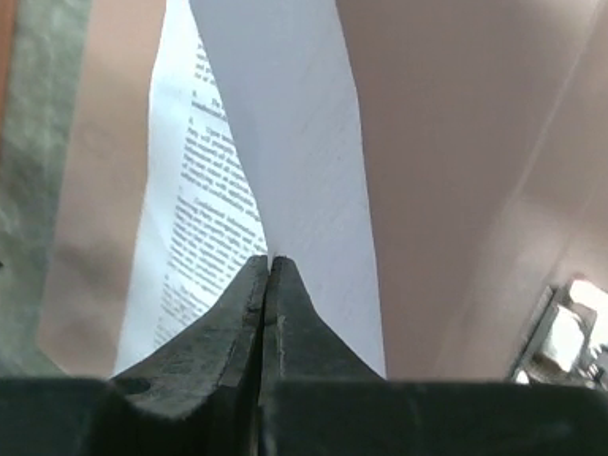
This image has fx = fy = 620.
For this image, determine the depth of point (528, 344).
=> 0.21 m.
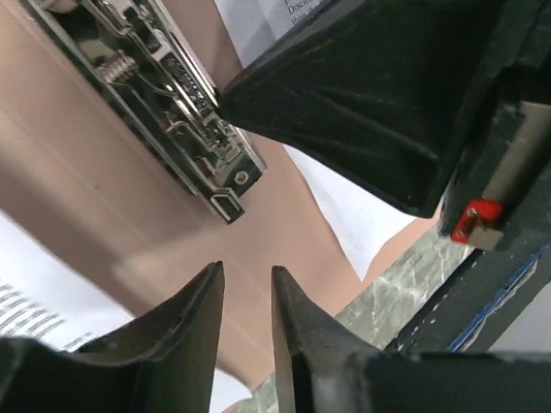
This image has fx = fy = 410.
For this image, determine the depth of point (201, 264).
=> 0.17 m.
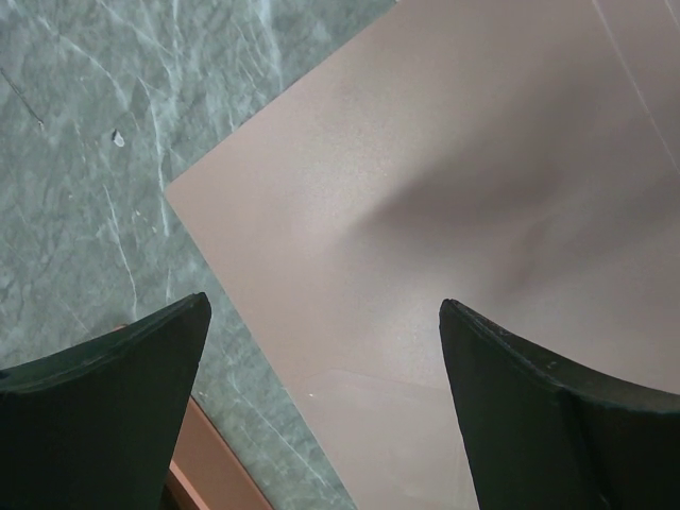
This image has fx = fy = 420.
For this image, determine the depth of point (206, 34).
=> 0.23 m.
